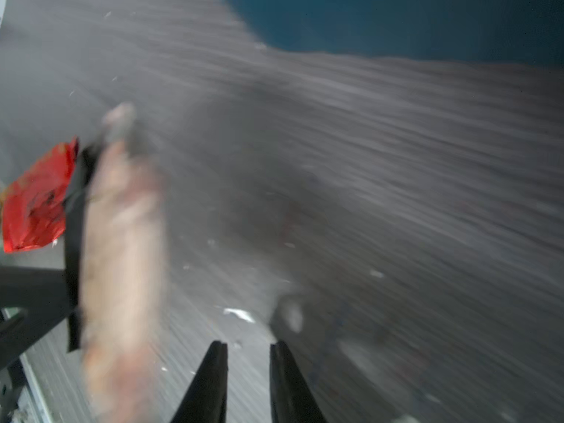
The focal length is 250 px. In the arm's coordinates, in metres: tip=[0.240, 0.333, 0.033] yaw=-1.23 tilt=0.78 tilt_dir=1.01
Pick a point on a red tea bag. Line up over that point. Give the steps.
Red tea bag: pixel (34, 211)
Spot straight below the gripper: (255, 352)
Gap right in the picture ~ -0.188 m
Gap up in the picture ~ 0.059 m
Picture right, in the arm's axes = (cos(yaw), sin(yaw)) = (cos(-1.23), sin(-1.23)) = (0.334, -0.942)
Picture up, in the arm's axes = (-sin(yaw), cos(yaw)) = (0.942, 0.334)
Move = gap right * picture right + gap up * picture up = -0.188 * (0.334, -0.942) + 0.059 * (0.942, 0.334) = (-0.007, 0.197) m
New position = tip + move = (0.240, 0.333) + (-0.007, 0.197) = (0.233, 0.530) m
Distance to move = sqrt((-0.007)**2 + 0.197**2) = 0.197 m
Lined up already (within 0.02 m)? 0.197 >= 0.02, so no
